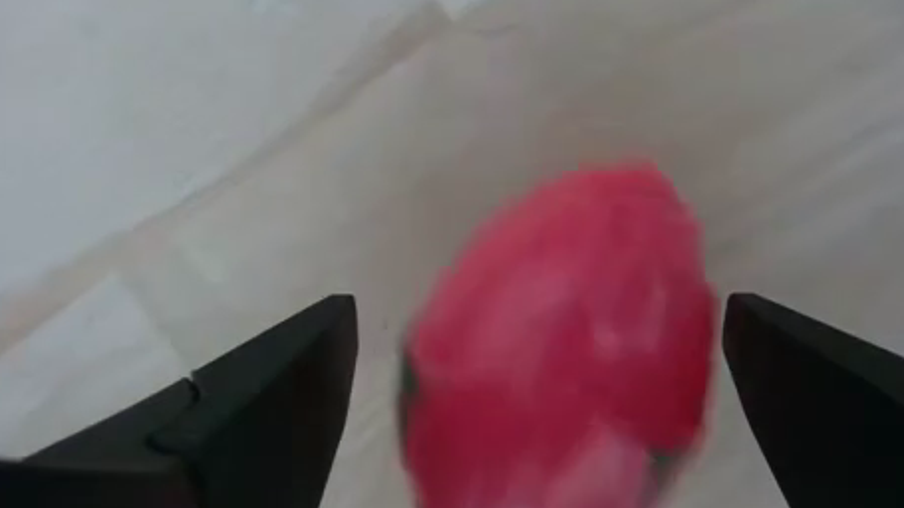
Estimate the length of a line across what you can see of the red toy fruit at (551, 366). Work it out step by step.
Physical size ≈ 4.6 cm
Endpoints: (406, 366), (710, 366)
Size in the image = 710 - 406 = 304 px
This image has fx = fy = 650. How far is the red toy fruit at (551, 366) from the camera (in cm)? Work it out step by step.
Depth = focal length · physical size / size in the image = 650 · 4.6 / 304 = 9.8 cm
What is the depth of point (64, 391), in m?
0.15
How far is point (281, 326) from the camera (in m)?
0.09
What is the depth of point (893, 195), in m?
0.11
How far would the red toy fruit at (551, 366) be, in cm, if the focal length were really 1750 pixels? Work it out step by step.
Depth = focal length · physical size / size in the image = 1750 · 4.6 / 304 = 26.5 cm
